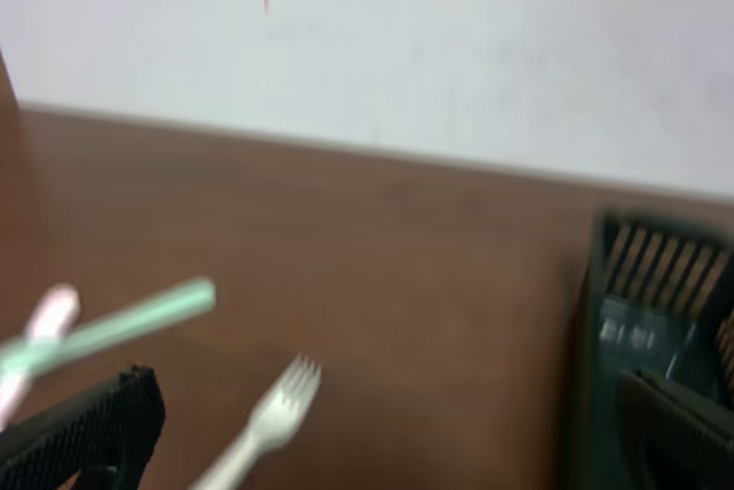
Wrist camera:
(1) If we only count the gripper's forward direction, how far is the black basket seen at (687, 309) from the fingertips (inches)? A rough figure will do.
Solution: about 10 in
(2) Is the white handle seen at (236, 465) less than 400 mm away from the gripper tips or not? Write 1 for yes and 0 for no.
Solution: 1
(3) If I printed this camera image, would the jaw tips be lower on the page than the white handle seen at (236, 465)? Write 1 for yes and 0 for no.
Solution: 0
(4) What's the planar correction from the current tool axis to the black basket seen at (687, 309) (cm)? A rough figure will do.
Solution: right: 25 cm and down: 16 cm
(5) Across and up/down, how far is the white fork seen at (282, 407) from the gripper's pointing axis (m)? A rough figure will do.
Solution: left: 0.06 m and down: 0.17 m
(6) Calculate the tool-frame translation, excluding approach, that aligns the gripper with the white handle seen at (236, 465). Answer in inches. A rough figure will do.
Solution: left: 3 in and down: 7 in
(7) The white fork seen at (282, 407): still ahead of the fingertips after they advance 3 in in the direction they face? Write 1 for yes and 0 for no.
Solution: 1
